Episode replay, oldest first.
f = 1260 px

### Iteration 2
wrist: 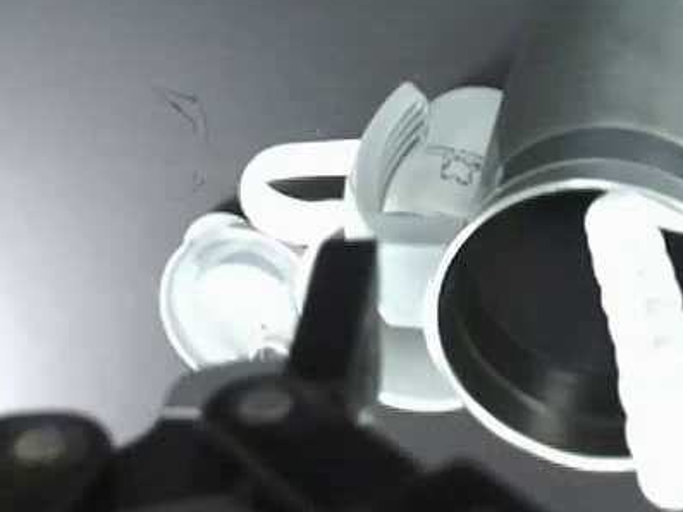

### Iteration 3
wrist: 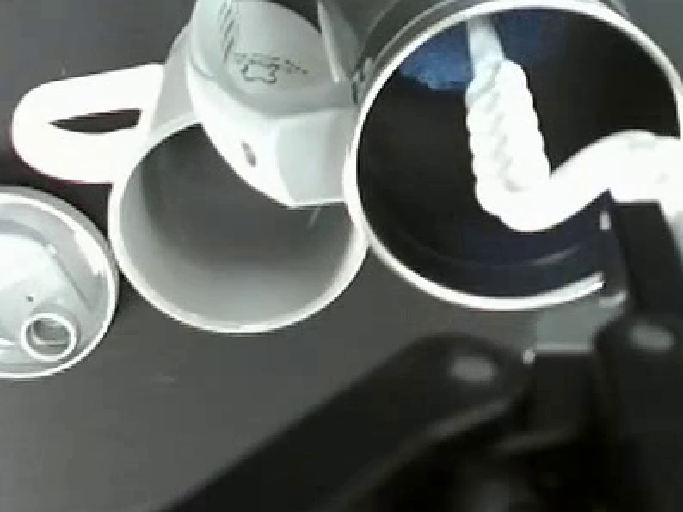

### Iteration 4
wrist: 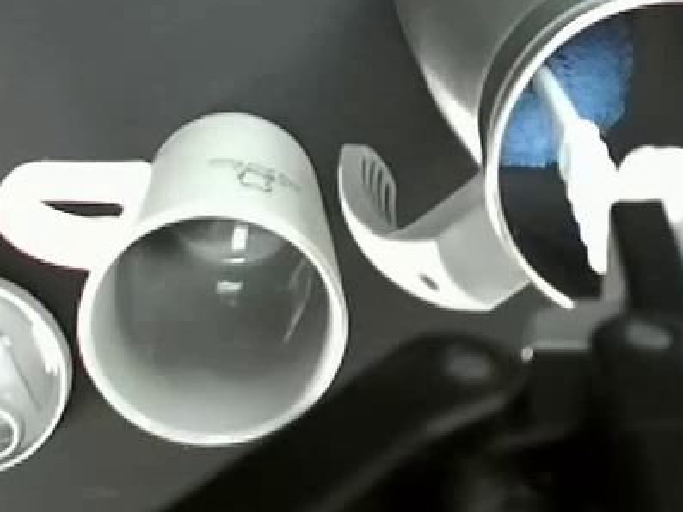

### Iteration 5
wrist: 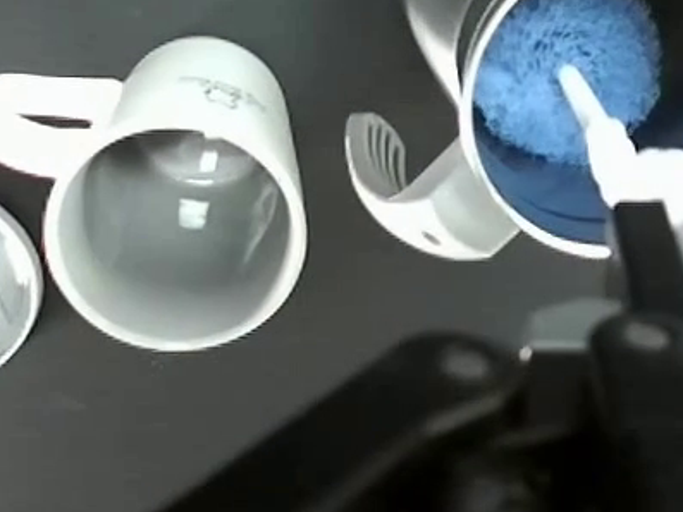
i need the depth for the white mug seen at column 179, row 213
524 mm
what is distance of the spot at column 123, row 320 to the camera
463 mm
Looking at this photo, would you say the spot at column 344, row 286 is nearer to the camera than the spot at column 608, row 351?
no
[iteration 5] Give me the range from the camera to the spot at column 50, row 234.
433 mm
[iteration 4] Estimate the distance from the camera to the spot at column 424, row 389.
118 mm
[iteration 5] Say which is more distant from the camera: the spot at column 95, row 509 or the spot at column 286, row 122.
the spot at column 95, row 509
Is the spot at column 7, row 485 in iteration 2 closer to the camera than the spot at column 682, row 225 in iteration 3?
yes
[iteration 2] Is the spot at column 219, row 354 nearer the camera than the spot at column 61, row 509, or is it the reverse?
the spot at column 61, row 509
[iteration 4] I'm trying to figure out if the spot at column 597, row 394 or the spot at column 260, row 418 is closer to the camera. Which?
the spot at column 597, row 394
